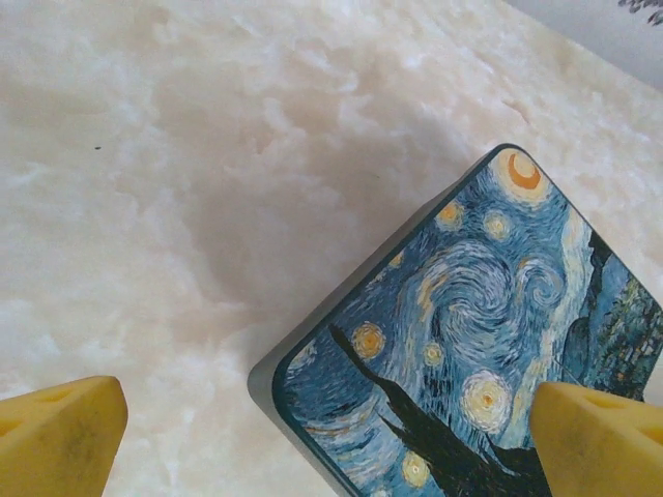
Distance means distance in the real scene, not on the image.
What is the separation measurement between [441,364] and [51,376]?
6.60 inches

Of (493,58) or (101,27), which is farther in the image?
(493,58)

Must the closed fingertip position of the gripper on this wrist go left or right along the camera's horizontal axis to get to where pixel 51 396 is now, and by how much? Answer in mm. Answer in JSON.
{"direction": "left", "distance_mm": 55}

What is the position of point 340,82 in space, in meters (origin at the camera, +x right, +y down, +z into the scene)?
(0.011, -0.115, 0.276)

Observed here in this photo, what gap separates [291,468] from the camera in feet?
0.653

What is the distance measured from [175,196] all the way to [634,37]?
439 millimetres

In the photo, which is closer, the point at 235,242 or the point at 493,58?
the point at 235,242

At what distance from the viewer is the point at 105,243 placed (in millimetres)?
201

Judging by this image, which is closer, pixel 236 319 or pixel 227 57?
pixel 236 319

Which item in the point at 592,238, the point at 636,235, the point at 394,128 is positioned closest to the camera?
the point at 592,238

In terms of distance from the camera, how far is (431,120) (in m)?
0.293

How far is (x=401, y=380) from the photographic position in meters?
0.150

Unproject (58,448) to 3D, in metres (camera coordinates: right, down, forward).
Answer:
(-0.048, 0.035, 0.073)

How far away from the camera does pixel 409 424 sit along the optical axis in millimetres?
146

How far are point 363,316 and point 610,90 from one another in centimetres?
38.2

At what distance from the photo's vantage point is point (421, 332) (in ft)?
0.517

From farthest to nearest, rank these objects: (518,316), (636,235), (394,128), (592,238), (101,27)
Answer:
1. (636,235)
2. (394,128)
3. (101,27)
4. (592,238)
5. (518,316)

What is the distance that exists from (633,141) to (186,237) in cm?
39.6

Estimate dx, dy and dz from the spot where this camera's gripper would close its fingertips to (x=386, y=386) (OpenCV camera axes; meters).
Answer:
(0.022, 0.015, 0.054)

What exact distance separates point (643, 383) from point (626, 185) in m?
0.226

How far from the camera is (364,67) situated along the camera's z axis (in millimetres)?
287

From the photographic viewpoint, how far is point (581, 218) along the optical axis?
0.204m

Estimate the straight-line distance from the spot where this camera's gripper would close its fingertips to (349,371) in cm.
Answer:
5.2

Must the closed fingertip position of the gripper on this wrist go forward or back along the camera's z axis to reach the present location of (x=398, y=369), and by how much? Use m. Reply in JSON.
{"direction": "forward", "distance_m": 0.057}

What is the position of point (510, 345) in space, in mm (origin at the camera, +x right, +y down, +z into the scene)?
(78, 39, 169)

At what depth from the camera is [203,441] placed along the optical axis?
0.190 m

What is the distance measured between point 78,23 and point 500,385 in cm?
28.7
